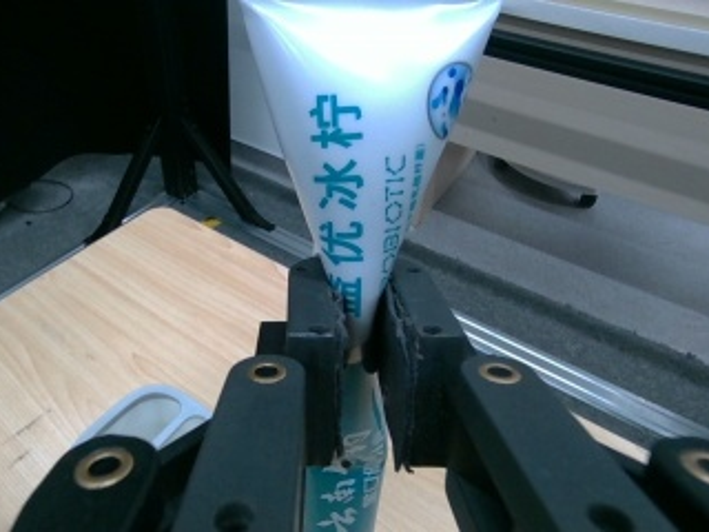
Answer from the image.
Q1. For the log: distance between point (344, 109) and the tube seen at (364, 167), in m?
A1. The distance is about 0.009 m.

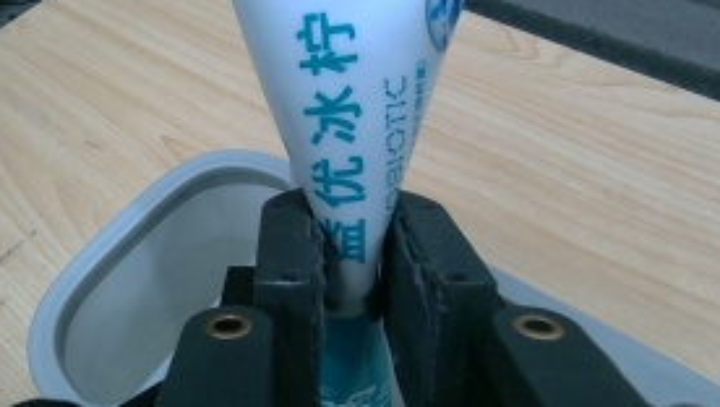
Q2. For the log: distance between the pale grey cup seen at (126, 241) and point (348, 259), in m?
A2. The distance is about 0.068 m.

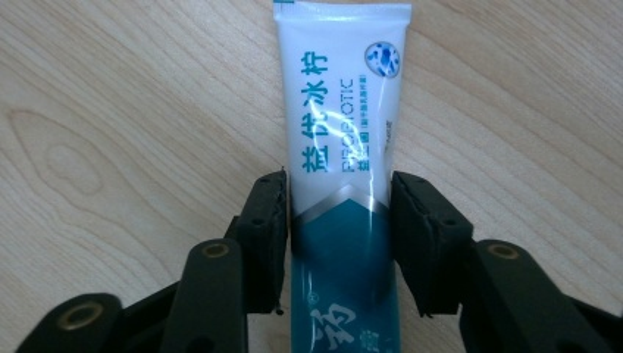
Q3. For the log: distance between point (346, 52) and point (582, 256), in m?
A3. The distance is about 0.108 m.

